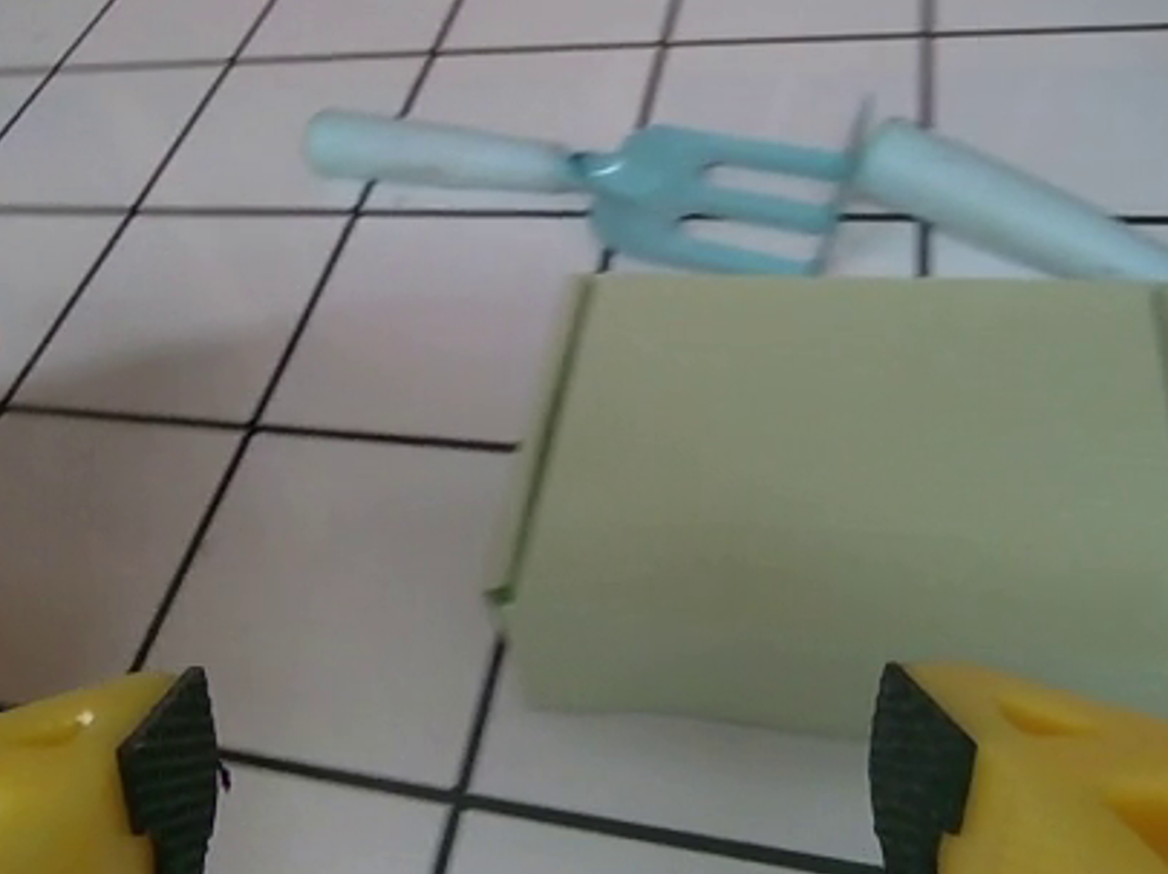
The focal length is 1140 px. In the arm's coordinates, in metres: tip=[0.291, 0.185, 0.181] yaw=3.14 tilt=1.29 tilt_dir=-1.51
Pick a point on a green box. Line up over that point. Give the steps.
Green box: at (878, 471)
Going straight down, the gripper lands: below the picture
Gap right in the picture ≈ 0.050 m
Gap up in the picture ≈ 0.116 m
Picture right, in the arm's axes = (cos(yaw), sin(yaw)) = (cos(3.14), sin(3.14)) = (-1.000, 0.002)
Picture up, in the arm's axes = (-sin(yaw), cos(yaw)) = (-0.002, -1.000)
Move = gap right × picture right + gap up × picture up = 0.050 × (-1.000, 0.002) + 0.116 × (-0.002, -1.000) = (-0.050, -0.116) m
Target = tip + move = (0.291, 0.185) + (-0.050, -0.116) = (0.241, 0.069) m
Length of the move = √((-0.050)² + (-0.116)²) = 0.126 m
Already lined up (within 0.02 m)? 0.126 ≥ 0.02, so no
